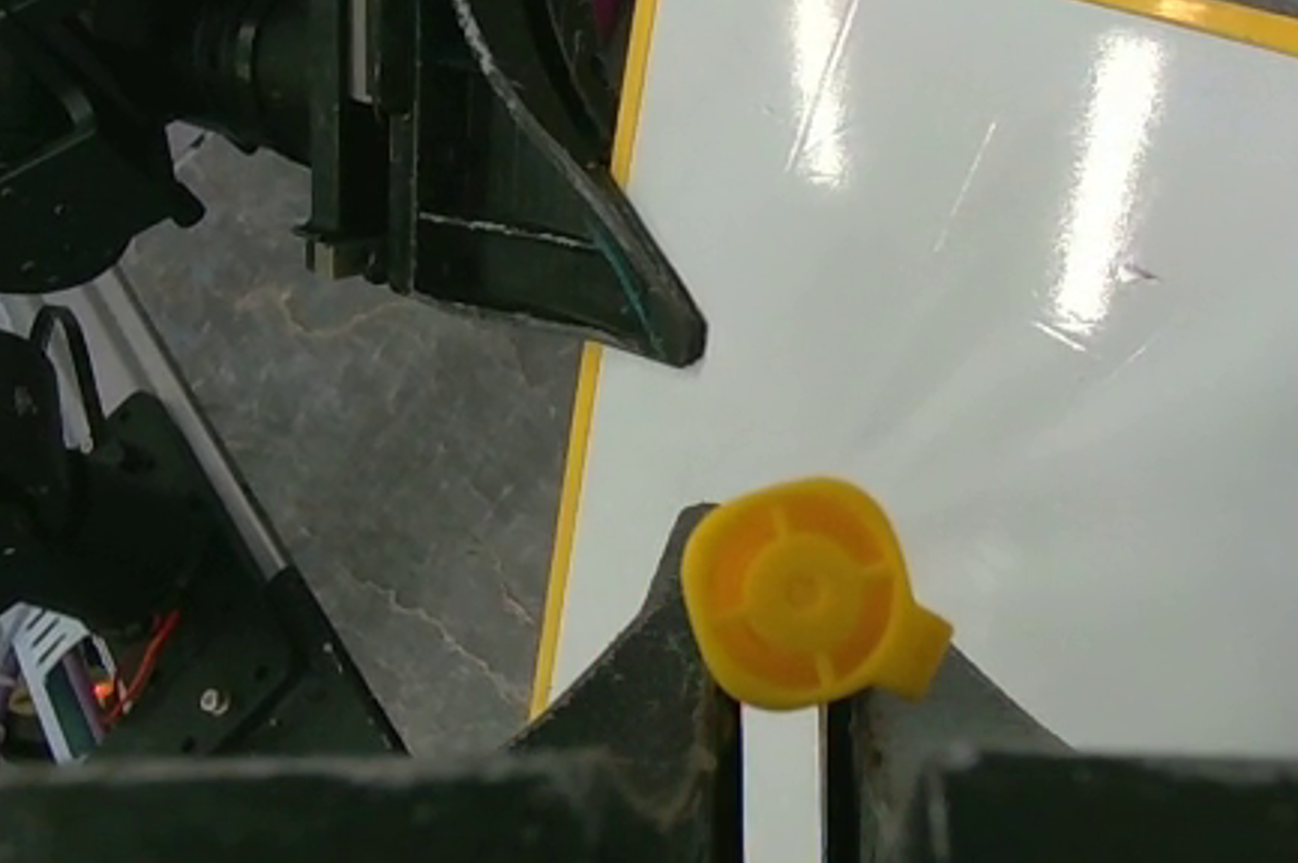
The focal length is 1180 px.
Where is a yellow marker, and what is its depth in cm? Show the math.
Location: (795, 594)
Opposite edges: (802, 479), (826, 702)
Apparent size = sqrt((826 - 802)^2 + (702 - 479)^2) = 224 px
Real size ≈ 1.7 cm
Depth = focal length * real size / apparent size = 1180 * 1.7 / 224 = 9.0 cm
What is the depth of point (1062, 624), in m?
0.247
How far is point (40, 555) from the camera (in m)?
0.424
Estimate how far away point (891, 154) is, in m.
0.253
